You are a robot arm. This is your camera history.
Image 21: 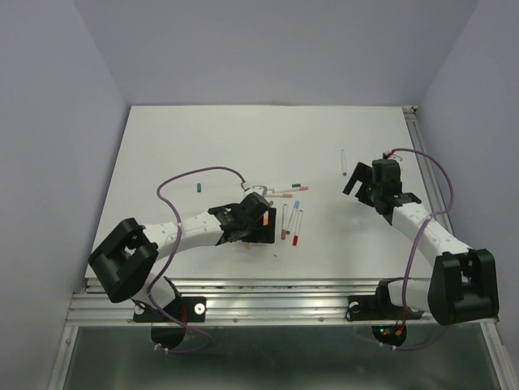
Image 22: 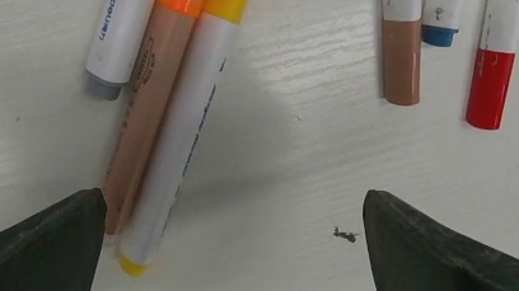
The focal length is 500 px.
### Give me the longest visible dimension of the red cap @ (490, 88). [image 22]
About 3.0cm

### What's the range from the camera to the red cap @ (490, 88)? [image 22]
About 18.6cm

